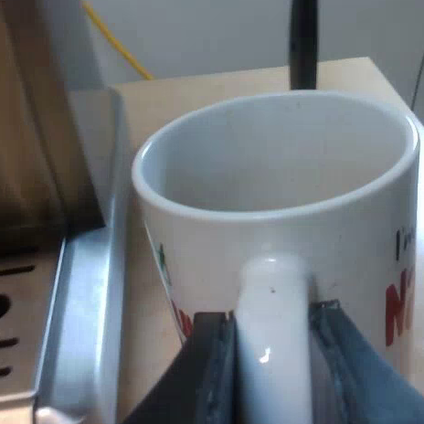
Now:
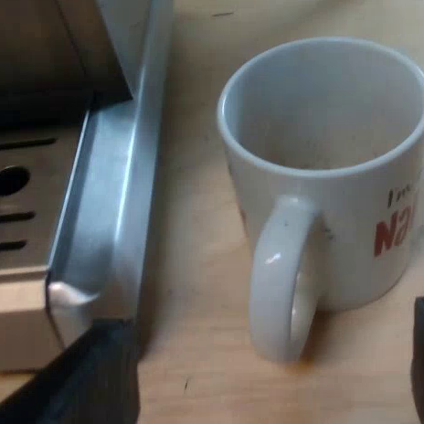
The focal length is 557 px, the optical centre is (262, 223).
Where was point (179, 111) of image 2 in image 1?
[142, 233]
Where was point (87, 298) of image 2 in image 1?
[73, 422]
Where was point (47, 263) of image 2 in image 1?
[33, 389]
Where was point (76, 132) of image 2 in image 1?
[54, 259]
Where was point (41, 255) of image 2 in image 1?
[27, 381]
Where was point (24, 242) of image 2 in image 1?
[9, 369]
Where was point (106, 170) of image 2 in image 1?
[85, 294]
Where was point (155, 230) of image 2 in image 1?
[126, 349]
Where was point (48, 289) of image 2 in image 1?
[36, 415]
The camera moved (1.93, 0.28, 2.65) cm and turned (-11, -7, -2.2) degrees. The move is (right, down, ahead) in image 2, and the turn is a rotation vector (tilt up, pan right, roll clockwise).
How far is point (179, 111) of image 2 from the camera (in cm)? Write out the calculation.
Match in image 1: (142, 233)
Lens distortion: small
Corrected for the turn = (142, 233) rotated by (11, 7, 2.2) degrees = (212, 122)
Shift in x = 212 - 179 = 33 px
Pixels from centre = 212 - 262 = -50 px
Depth = (focal length * move right - pixels from centre * move ahead) / shift = (557 * 1.93 - (-50) * 2.65) / 33 = (1075.01 - (-132.5)) / 33 = 1207.51 / 33 = 36.6 cm
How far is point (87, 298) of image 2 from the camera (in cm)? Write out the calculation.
Match in image 1: (73, 422)
Lens distortion: small
Corrected for the turn = (73, 422) rotated by (11, 7, 2.2) degrees = (148, 298)
Shift in x = 148 - 87 = 61 px
Pixels from centre = 148 - 262 = -114 px
Depth = (focal length * move right - pixels from centre * move ahead) / shift = (557 * 1.93 - (-114) * 2.65) / 61 = (1075.01 - (-302.1)) / 61 = 1377.11 / 61 = 22.6 cm
